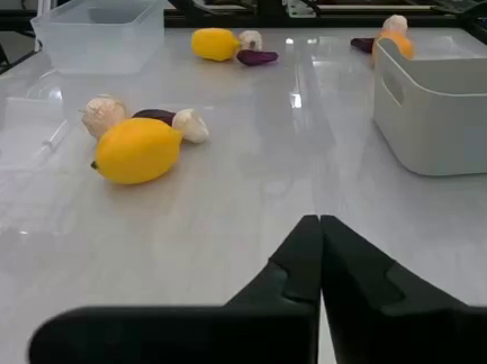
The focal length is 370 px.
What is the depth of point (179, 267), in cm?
23.5
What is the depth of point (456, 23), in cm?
68.0
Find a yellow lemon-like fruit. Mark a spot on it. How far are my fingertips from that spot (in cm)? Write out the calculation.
Where the fingertips would meet: at (320, 230), depth ≈ 10.9 cm
Yellow lemon-like fruit: at (138, 145), depth ≈ 28.6 cm
Ahead = object depth - fingertip depth = 28.6 - 10.9 = 17.7 cm
Right of the fingertips ≈ -12.5 cm
Down from the fingertips ≈ -3.7 cm
Total distance = sqrt(ahead^2 + right^2 + down^2) = sqrt(17.7^2 + (-12.5)^2 + (-3.7)^2) = 22.0 cm
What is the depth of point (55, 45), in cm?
45.6
